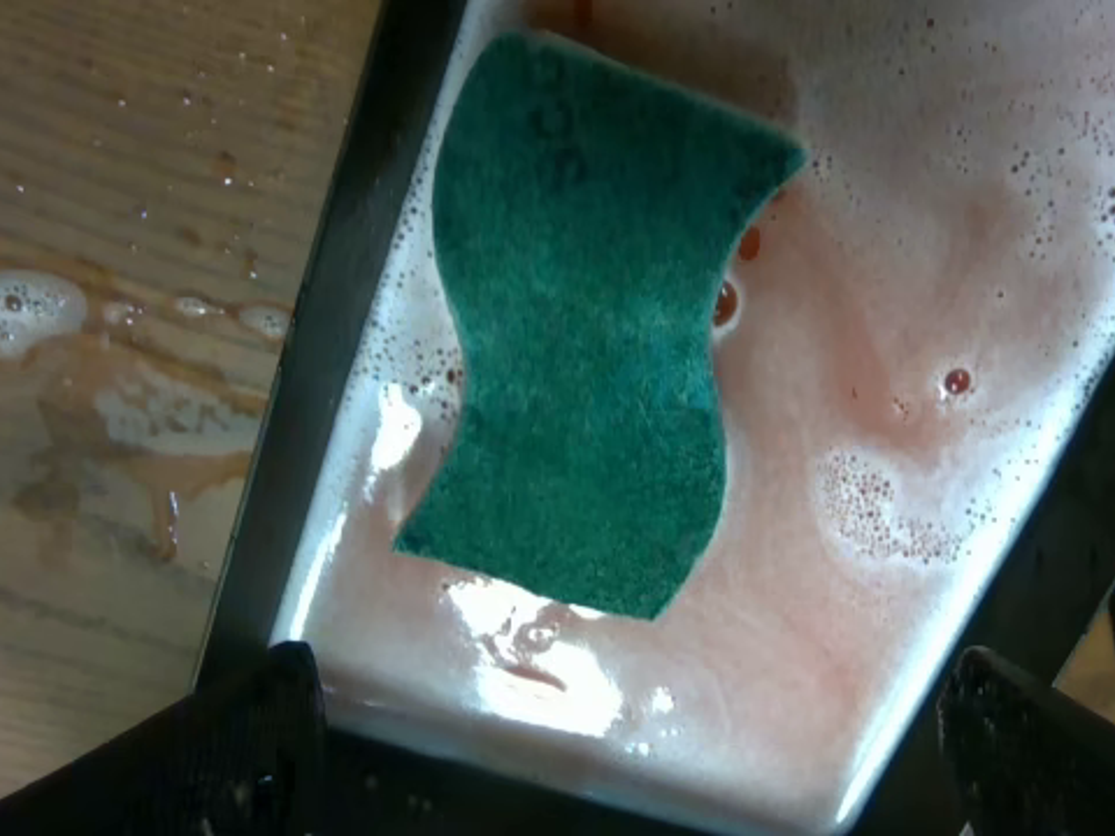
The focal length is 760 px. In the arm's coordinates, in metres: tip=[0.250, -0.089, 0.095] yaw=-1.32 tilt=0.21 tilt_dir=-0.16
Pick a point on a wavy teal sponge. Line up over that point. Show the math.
Wavy teal sponge: pixel (607, 177)
Spot straight below the gripper: (601, 471)
Error right in the picture ≈ 0.001 m
Error up in the picture ≈ 0.065 m
Picture right, in the arm's axes = (cos(yaw), sin(yaw)) = (cos(-1.32), sin(-1.32)) = (0.248, -0.969)
Picture up, in the arm's axes = (-sin(yaw), cos(yaw)) = (0.969, 0.248)
Move = error right × picture right + error up × picture up = 0.001 × (0.248, -0.969) + 0.065 × (0.969, 0.248) = (0.063, 0.015) m
Goal = tip + move = (0.250, -0.089) + (0.063, 0.015) = (0.313, -0.074) m
Distance to move = √(0.063² + 0.015²) = 0.065 m
Lined up before the move (within 0.02 m)? 0.065 ≥ 0.02, so no
